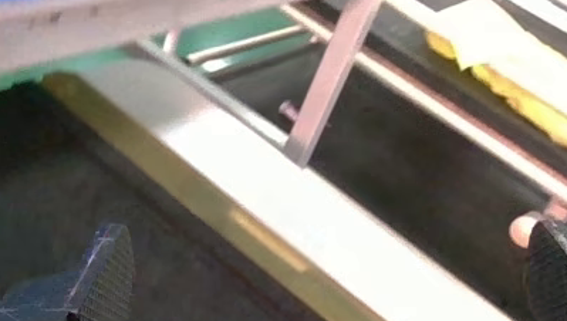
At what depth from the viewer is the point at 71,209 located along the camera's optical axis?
43.7 centimetres

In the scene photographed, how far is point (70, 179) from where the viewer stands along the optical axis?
1.509 feet

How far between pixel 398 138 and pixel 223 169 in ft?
3.460

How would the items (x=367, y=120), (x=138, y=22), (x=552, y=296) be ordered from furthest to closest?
(x=367, y=120) → (x=138, y=22) → (x=552, y=296)

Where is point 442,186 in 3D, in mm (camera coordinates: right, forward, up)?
(387, 1498, -66)

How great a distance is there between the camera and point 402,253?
604mm

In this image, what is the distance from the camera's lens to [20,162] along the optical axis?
0.454m

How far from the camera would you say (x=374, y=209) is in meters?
1.318

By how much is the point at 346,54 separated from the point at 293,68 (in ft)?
3.287

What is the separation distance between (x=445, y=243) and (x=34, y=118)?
1014mm

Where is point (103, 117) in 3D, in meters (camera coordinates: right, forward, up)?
(-0.151, 0.526, 0.036)

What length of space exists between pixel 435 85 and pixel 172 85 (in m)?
0.483

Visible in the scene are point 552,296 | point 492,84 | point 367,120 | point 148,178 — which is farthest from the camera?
point 367,120

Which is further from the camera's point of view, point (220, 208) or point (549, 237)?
point (220, 208)

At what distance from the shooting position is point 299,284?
1.519 feet

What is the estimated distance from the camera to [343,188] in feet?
4.383

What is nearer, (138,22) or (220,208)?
(138,22)

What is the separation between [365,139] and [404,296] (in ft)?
3.244

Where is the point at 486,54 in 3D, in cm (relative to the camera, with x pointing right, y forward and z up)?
(30.7, 94.3, 15.8)

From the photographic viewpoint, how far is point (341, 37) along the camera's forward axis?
0.705 metres

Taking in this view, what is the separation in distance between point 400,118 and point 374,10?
3.321 feet

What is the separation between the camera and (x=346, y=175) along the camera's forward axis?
4.521 feet

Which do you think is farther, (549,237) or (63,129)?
(63,129)
